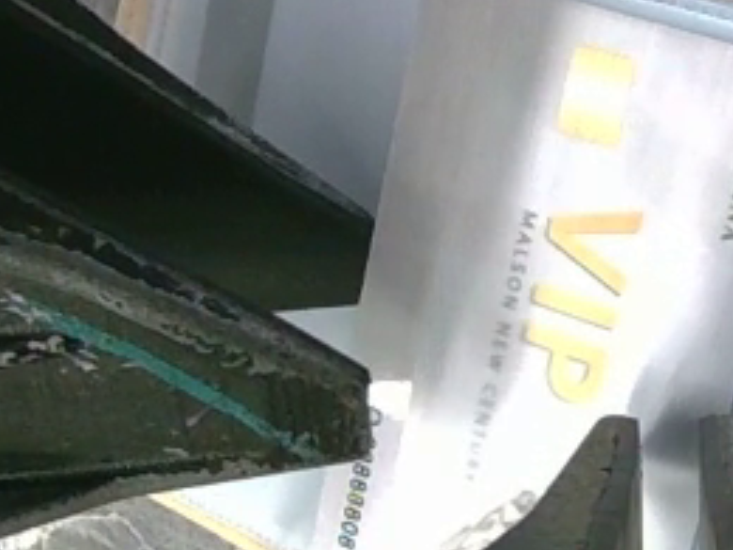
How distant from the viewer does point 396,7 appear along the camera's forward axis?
0.179m

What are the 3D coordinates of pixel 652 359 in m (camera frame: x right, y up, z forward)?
(0.036, -0.011, 0.152)

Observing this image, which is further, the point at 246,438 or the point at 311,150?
the point at 311,150

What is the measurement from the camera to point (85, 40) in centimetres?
15.8

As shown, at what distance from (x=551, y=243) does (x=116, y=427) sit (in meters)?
0.056

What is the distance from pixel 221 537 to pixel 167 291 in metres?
0.083

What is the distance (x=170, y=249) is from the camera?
173 mm

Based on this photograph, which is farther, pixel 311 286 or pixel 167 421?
pixel 311 286

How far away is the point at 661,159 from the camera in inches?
5.87

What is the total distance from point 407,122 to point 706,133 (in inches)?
1.81

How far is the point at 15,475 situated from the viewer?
153mm

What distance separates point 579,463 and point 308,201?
62 millimetres

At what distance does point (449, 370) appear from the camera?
0.557 ft

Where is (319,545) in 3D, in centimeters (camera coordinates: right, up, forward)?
(-0.6, -4.0, 18.8)

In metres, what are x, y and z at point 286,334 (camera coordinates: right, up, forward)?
(-0.008, -0.007, 0.147)

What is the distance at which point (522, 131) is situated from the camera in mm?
162

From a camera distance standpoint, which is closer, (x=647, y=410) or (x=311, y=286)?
(x=647, y=410)

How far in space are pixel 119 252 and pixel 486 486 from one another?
0.194 ft

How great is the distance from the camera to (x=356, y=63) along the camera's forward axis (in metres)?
0.183

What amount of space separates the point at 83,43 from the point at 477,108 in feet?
0.159

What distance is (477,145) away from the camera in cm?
16.6
